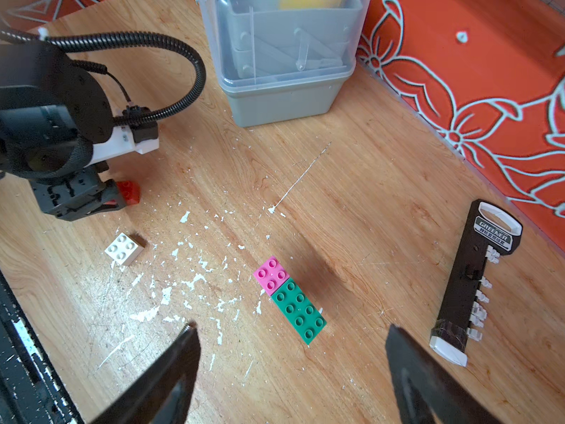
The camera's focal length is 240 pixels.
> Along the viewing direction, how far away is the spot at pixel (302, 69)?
33.9 cm.
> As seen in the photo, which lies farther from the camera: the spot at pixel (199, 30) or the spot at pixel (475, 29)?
The spot at pixel (199, 30).
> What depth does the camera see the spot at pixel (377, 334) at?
36.1 cm.
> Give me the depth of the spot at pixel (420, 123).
48.7 cm.
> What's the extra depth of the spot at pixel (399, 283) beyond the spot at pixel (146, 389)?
31.8 cm.
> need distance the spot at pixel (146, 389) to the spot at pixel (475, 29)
55.1 cm.
